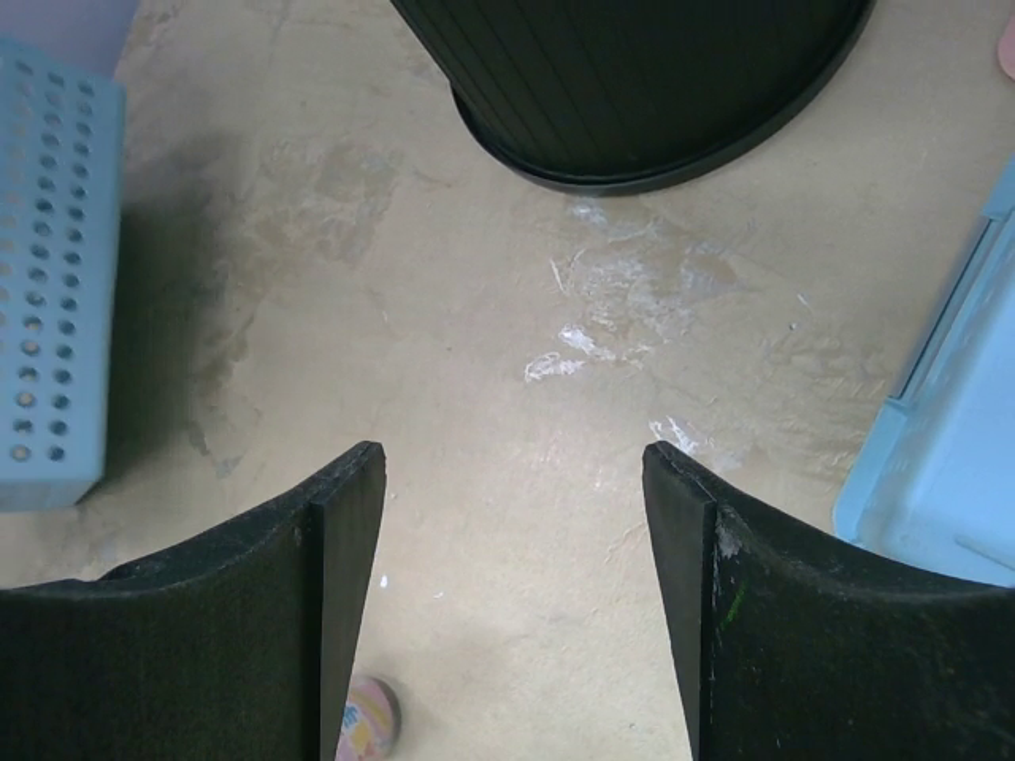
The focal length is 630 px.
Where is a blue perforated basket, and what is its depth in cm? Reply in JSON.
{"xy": [61, 114], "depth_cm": 38.7}
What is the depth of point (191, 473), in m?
0.439
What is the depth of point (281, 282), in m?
0.432
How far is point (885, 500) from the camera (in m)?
0.202
